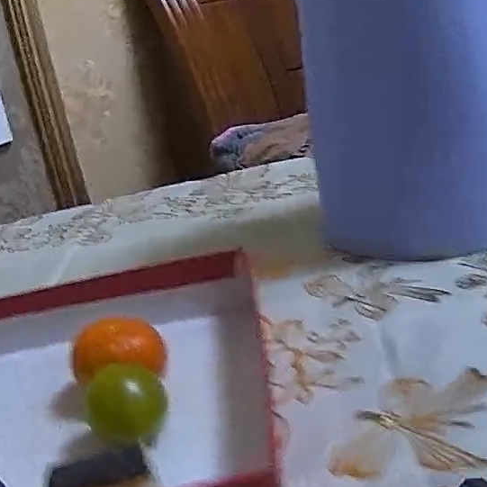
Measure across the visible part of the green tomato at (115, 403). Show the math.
Real size ≈ 3.3 cm
Edges: (85, 403), (167, 403)
Size in pixels = 167 - 85 = 82 px
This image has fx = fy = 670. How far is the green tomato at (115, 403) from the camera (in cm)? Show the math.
Distance = focal length * real size / size in pixels = 670 * 3.3 / 82 = 27.0 cm
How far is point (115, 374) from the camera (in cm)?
26.5
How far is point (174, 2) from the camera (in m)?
1.184
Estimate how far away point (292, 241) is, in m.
0.460
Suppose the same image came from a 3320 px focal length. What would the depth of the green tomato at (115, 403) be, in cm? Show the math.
Distance = focal length * real size / size in pixels = 3320 * 3.3 / 82 = 133.6 cm
